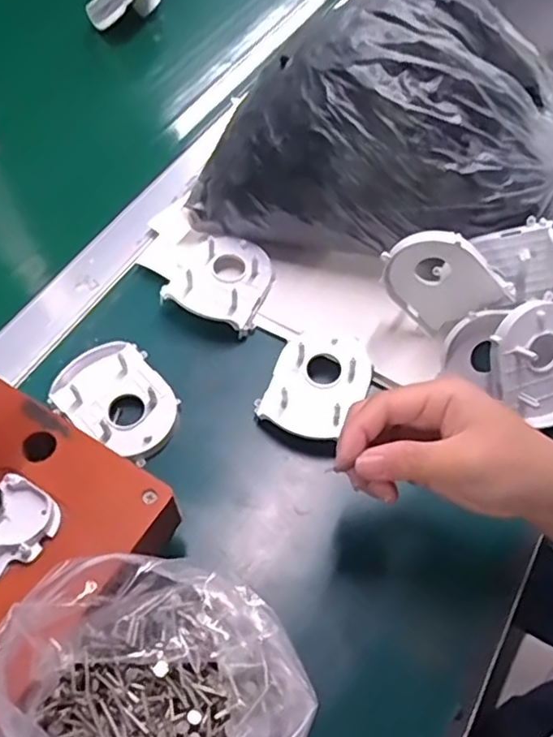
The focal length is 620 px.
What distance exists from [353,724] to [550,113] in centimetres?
41.5

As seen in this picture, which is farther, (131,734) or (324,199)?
(324,199)

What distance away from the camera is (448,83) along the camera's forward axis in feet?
1.336

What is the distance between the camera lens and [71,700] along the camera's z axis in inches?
9.97

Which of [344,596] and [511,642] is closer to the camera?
[344,596]

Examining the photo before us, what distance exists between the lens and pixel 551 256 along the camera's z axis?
40.6cm

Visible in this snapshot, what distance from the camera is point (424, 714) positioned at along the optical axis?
1.095 feet

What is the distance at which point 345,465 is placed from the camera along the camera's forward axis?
0.987 feet

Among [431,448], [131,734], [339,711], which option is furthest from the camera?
[339,711]

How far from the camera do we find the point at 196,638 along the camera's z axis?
0.261 m

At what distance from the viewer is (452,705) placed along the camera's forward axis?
332 millimetres

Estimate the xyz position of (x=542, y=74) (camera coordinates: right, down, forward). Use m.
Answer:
(0.187, -0.207, 0.438)

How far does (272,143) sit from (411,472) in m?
0.258

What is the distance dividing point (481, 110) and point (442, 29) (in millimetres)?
66

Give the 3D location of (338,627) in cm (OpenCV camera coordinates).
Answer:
(3.6, 15.3, 36.2)

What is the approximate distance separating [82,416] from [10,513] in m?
0.108

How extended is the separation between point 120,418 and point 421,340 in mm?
218

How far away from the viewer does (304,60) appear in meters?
0.435

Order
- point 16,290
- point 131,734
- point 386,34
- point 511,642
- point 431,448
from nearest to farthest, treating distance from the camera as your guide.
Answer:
1. point 131,734
2. point 431,448
3. point 386,34
4. point 511,642
5. point 16,290

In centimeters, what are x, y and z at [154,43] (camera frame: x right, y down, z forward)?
(-13.1, -35.1, 68.5)

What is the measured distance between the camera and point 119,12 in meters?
0.619

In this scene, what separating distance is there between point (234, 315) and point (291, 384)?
0.071 m

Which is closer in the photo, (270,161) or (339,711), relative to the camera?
(339,711)
